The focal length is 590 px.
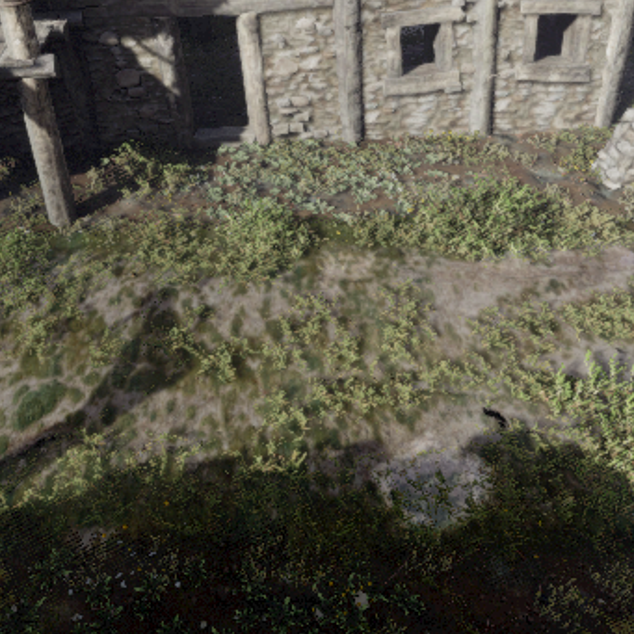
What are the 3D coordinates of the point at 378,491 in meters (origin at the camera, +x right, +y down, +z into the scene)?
(0.57, 1.70, 6.36)

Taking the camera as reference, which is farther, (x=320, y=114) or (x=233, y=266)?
(x=320, y=114)

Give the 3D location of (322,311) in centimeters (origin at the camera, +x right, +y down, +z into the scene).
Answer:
(4, -12, 780)

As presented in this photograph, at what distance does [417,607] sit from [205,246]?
525 cm

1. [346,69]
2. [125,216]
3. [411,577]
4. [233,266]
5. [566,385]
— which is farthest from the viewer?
[346,69]

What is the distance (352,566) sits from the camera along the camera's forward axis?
234 inches

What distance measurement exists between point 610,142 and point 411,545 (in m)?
7.88

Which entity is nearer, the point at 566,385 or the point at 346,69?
the point at 566,385

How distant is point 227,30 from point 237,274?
1233 centimetres

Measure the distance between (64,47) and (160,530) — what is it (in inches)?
313

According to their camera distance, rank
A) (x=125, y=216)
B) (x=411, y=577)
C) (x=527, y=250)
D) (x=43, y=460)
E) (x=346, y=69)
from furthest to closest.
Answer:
1. (x=346, y=69)
2. (x=125, y=216)
3. (x=527, y=250)
4. (x=43, y=460)
5. (x=411, y=577)

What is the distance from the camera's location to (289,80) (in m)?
10.4

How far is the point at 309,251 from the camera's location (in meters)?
8.79

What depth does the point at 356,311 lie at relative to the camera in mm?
7996

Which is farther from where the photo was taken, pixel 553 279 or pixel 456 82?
pixel 456 82

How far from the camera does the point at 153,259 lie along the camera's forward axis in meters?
8.40

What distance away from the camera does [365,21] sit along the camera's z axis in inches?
389

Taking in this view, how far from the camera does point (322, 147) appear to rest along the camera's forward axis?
11112 millimetres

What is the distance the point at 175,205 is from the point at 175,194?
12.8 inches

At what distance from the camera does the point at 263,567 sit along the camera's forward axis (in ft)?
19.4

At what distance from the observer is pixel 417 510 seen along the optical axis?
6.28 metres

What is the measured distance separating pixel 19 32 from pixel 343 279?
5528 mm

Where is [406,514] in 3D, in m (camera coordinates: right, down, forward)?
(0.83, 1.87, 6.26)
